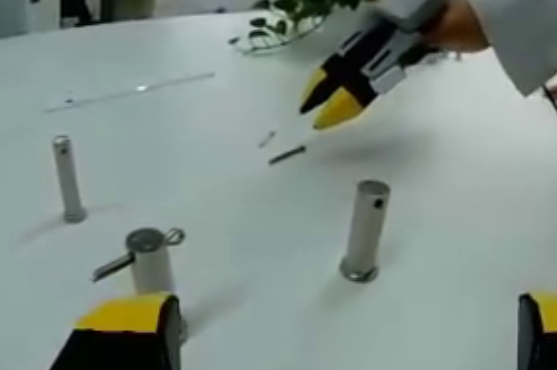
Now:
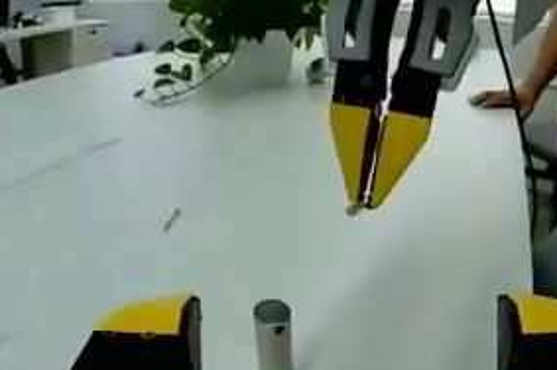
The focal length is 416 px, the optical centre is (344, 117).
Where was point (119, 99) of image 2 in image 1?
[212, 44]
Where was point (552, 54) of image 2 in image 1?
out of view
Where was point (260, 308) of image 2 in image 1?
[363, 184]
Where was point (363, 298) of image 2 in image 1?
[438, 220]
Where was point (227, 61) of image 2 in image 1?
[319, 24]
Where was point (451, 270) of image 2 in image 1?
[516, 213]
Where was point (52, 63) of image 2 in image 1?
[132, 16]
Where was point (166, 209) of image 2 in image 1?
[261, 132]
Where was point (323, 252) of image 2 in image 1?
[404, 182]
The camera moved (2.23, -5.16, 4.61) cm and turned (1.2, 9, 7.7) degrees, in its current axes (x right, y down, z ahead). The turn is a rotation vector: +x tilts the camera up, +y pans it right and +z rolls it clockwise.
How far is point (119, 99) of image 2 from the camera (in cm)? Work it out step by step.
Same point in image 1: (212, 44)
Lens distortion: too large to triangulate
Depth ≈ 77.7 cm
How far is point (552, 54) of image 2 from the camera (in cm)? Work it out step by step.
Same point in image 1: out of view, so can't triangulate
Depth ≈ 82.5 cm
